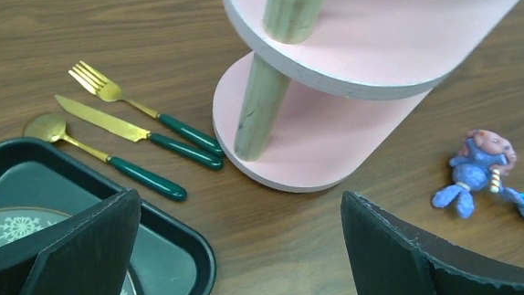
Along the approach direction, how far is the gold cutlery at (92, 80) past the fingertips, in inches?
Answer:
Roughly 9.1 inches ahead of the tips.
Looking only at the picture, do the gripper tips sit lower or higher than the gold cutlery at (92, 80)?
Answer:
In the picture, the gripper tips appear lower than the gold cutlery at (92, 80).
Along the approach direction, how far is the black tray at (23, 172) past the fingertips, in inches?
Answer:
Roughly 4.8 inches ahead of the tips.
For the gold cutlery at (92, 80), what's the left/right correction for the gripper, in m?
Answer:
About 0.176 metres left, I think.
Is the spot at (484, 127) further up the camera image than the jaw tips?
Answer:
Yes.
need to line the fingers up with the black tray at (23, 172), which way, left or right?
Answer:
It's left for the black tray at (23, 172).
